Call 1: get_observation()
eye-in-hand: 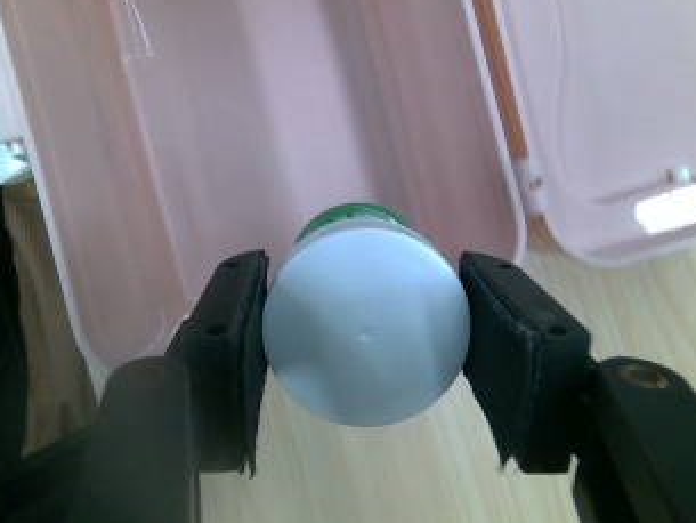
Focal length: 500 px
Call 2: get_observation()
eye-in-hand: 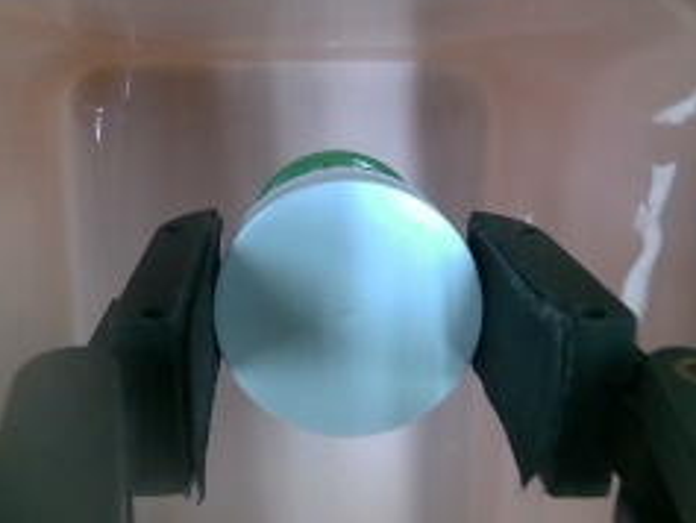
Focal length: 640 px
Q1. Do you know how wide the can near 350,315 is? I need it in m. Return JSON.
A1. {"estimate_m": 0.038}

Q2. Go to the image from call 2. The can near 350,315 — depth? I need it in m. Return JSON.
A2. {"estimate_m": 0.090}

